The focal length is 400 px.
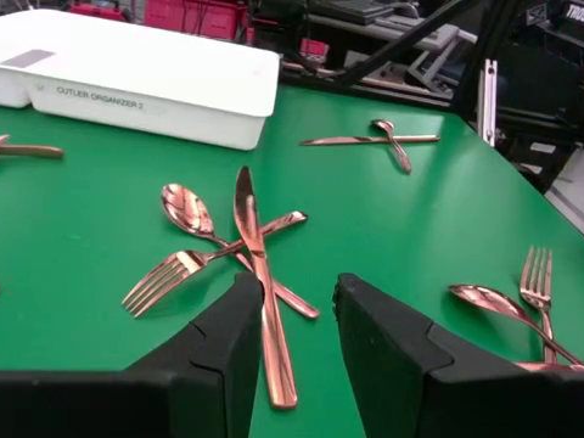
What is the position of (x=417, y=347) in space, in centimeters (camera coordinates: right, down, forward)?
(2.1, 2.2, 6.7)

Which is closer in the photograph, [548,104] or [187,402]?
[187,402]

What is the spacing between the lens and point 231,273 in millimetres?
278

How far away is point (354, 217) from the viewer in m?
0.38

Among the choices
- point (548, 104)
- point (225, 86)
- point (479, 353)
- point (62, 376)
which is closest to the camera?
point (62, 376)

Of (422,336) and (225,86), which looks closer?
(422,336)

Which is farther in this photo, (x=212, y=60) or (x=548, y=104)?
(x=548, y=104)

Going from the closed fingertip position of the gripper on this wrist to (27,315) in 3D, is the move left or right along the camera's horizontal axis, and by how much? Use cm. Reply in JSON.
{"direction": "left", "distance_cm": 15.0}

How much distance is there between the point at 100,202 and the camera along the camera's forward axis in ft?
0.99

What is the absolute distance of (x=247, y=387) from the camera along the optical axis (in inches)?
3.10

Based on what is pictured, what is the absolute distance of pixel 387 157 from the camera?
0.51 metres

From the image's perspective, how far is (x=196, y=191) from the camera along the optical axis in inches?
13.98

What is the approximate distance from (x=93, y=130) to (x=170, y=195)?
0.17 m

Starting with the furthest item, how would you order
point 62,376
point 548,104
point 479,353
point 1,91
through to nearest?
point 548,104 → point 1,91 → point 479,353 → point 62,376

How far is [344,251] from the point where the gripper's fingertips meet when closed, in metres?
0.23

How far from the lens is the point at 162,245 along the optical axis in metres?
0.28

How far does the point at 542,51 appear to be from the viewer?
77.3 centimetres

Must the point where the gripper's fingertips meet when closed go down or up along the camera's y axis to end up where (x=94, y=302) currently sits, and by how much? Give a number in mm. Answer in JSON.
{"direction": "down", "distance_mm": 29}

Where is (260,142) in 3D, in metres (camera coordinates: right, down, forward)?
(-0.038, -0.090, 0.469)

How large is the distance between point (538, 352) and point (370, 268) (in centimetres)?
12.8

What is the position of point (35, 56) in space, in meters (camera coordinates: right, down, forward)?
(-0.351, -0.223, 0.517)

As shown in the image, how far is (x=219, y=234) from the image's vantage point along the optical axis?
31.2 cm

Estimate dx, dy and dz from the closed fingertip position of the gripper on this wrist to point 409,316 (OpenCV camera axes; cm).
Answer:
(1.9, -0.1, -3.2)

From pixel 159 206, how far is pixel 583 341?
342mm

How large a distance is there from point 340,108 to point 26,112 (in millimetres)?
427

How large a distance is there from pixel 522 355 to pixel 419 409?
0.26 meters

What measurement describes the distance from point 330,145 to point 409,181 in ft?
0.35
